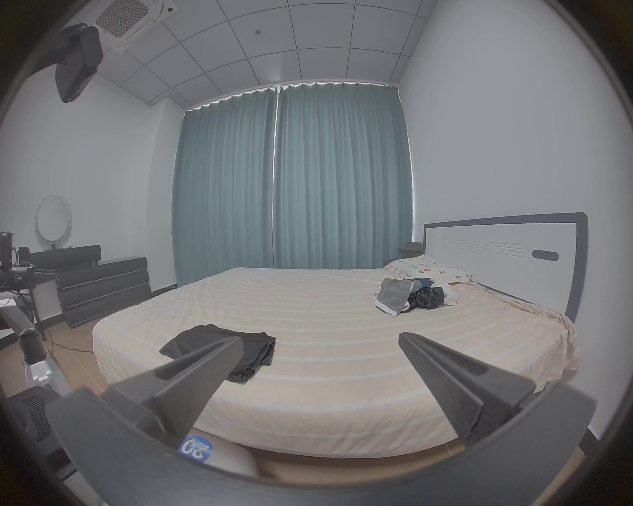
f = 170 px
Input: how far between the surface at <185, 129> and the surface at <309, 140>
Measure in centimeters.
Output: 209 cm
Input: The surface at <330, 292> — depth, in centimeters?
Output: 99 cm
Input: Compared with the surface at <185, 129>, is the surface at <260, 375> farther from the camera? Reply YES or NO.
Output: NO
